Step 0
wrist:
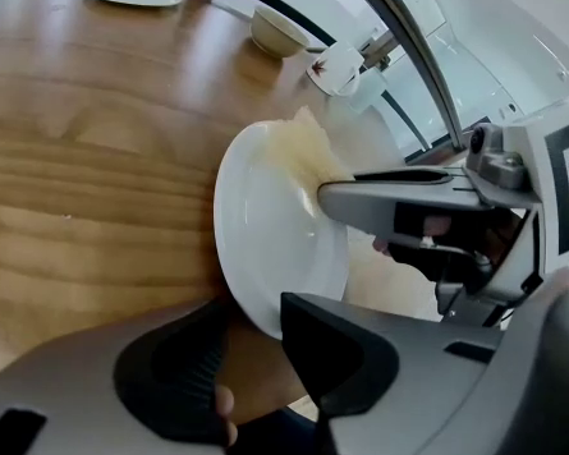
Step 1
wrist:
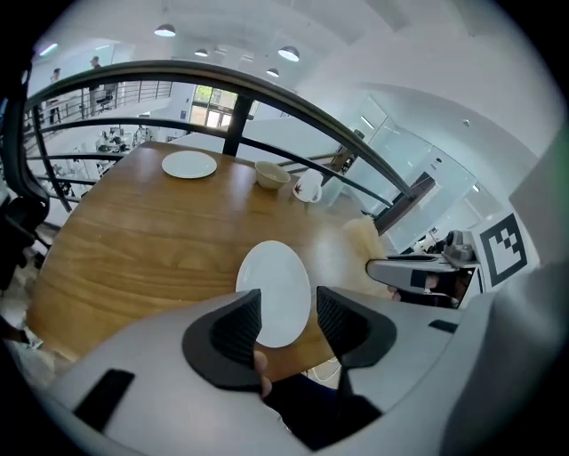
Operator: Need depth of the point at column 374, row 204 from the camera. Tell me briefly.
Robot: Estimated at 332.7 centimetres.
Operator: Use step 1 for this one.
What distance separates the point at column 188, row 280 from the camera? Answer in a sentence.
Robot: The point at column 188, row 280 sits about 16.4 centimetres away.
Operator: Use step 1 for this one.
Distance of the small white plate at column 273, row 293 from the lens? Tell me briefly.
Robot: 20.7 centimetres from the camera.
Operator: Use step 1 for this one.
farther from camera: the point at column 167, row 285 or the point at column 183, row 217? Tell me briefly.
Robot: The point at column 183, row 217, by depth.
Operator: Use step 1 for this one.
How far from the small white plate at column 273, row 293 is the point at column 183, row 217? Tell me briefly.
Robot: Approximately 21.6 centimetres.
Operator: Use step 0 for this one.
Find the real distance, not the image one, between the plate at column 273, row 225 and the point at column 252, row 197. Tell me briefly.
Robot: Best guess: 2.5 centimetres.
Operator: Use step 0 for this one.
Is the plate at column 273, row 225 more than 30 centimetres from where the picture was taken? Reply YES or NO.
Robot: NO
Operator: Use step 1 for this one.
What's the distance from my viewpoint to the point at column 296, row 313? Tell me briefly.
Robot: Approximately 19.1 centimetres.
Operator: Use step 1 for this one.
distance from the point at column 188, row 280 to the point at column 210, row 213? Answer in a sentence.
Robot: I get 14.0 centimetres.
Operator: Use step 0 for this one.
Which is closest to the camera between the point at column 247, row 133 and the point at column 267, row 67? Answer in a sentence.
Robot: The point at column 247, row 133 is nearer the lens.
